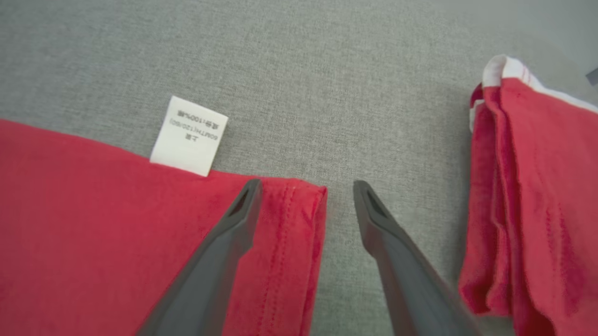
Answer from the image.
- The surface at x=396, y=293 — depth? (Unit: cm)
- It's roughly 6.5 centimetres from the lens.
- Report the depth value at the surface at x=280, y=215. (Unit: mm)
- I'd say 108 millimetres.
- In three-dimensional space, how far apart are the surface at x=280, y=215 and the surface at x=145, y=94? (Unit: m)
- Around 0.101 metres.
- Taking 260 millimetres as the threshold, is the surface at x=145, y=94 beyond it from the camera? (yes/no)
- No.
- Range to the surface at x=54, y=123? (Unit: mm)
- Roughly 114 millimetres from the viewpoint.
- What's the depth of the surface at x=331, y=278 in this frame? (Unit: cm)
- It's 10.9 centimetres away.
